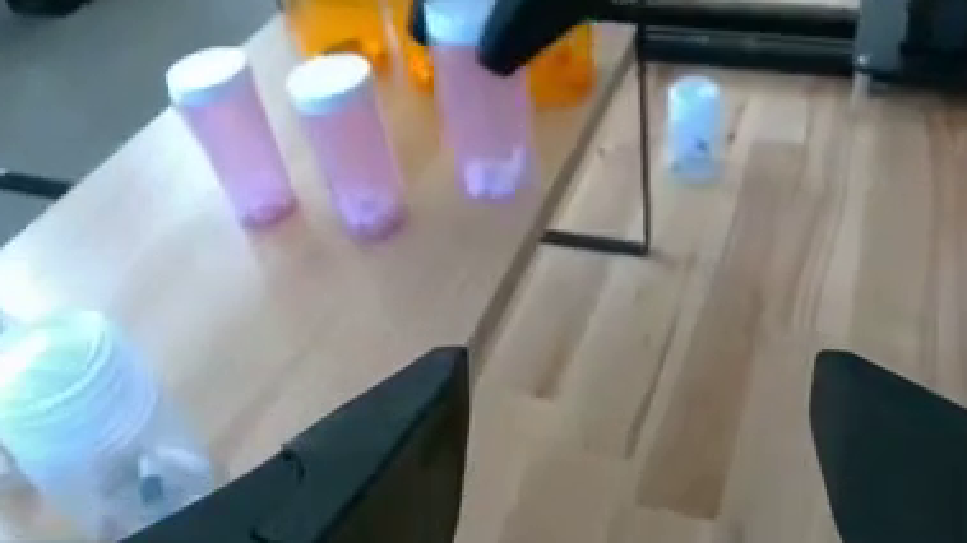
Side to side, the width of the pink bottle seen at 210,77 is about 0.024 m.
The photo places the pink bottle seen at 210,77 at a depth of 0.271 m.
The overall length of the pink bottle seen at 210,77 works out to 0.065 m.
